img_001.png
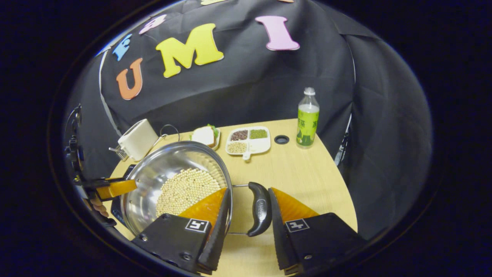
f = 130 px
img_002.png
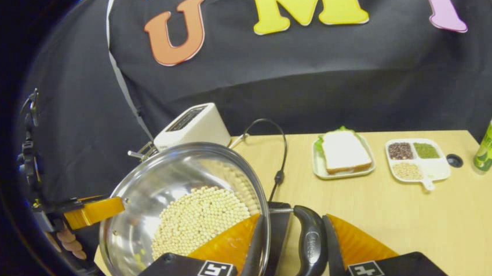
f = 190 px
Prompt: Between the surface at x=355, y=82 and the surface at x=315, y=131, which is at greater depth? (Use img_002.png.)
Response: the surface at x=315, y=131

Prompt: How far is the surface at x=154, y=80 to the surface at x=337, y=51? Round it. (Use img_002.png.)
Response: 75 cm

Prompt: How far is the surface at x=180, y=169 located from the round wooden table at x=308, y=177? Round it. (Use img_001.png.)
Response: 32 cm

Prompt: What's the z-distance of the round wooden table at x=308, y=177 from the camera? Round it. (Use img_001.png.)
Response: 28 cm

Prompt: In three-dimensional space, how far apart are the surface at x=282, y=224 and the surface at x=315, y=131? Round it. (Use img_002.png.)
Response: 47 cm

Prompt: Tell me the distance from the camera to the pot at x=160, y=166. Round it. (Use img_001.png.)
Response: 24 cm

